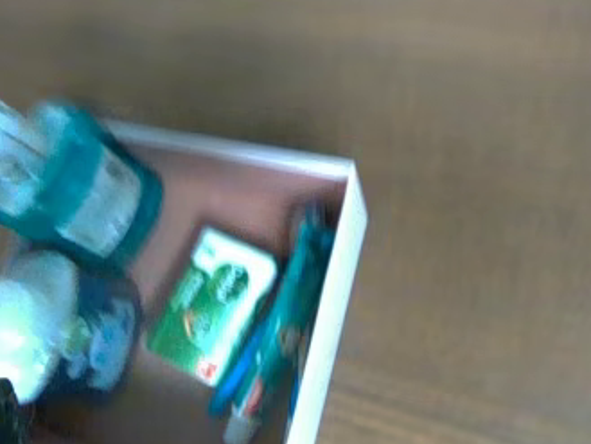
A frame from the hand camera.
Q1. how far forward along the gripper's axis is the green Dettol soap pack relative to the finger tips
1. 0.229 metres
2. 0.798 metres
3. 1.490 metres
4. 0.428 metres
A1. 1

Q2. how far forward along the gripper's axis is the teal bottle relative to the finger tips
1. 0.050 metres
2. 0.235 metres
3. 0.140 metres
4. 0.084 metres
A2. 2

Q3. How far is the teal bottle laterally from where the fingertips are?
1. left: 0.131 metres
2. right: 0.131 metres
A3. 1

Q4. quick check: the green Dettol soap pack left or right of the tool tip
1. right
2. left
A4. 2

